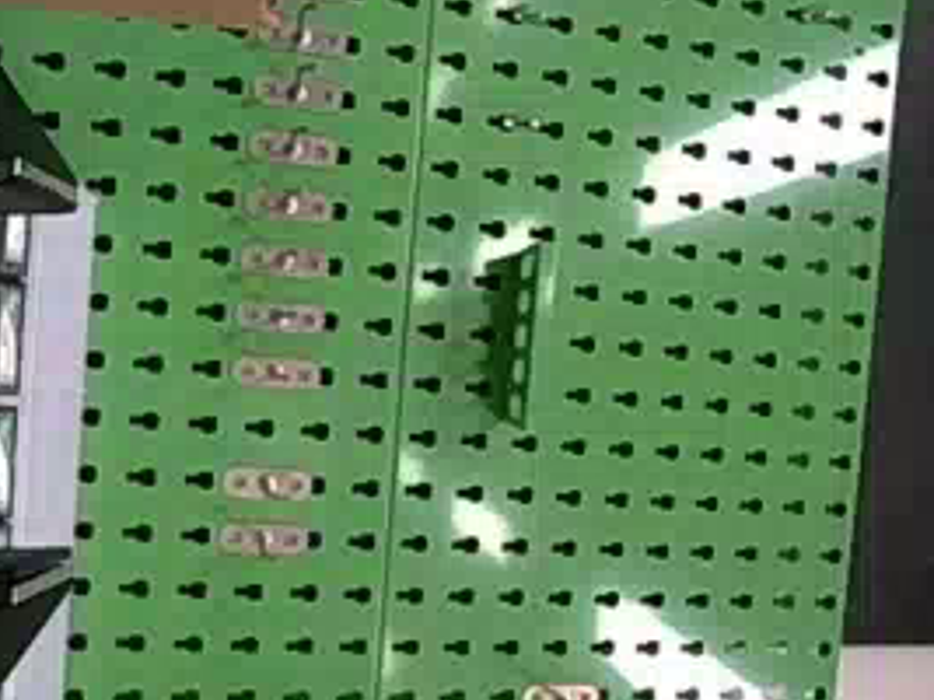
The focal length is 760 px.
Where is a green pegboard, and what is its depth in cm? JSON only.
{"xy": [613, 113], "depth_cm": 80.7}
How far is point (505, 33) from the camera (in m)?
0.784
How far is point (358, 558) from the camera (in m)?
0.780
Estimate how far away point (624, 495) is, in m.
0.834
